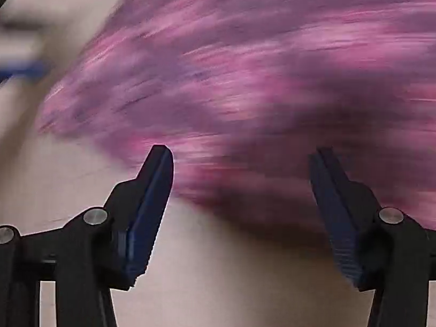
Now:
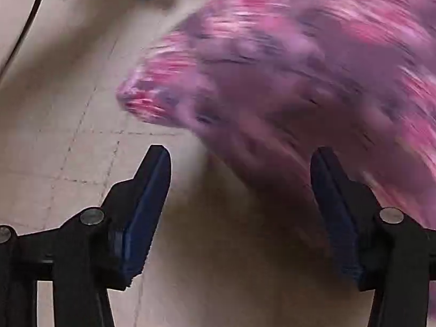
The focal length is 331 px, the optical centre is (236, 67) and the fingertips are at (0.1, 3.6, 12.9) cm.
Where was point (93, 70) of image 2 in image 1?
[33, 143]
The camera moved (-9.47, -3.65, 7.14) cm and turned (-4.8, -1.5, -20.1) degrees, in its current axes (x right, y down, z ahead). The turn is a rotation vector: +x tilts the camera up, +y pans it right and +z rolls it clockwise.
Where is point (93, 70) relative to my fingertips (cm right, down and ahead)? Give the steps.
Match in image 1: (33, 143)
Lens distortion: too large to triangulate
Depth ≈ 22.6 cm
Right of the camera ≈ -10.4 cm
Down from the camera ≈ 0.2 cm
From the fingertips = (right, down, depth) − fingertips = (-10.4, 0.2, 22.6) − (0.1, 3.6, 12.9) = (-10.5, -3.4, 9.7) cm
Is that point where the fingertips would close? no
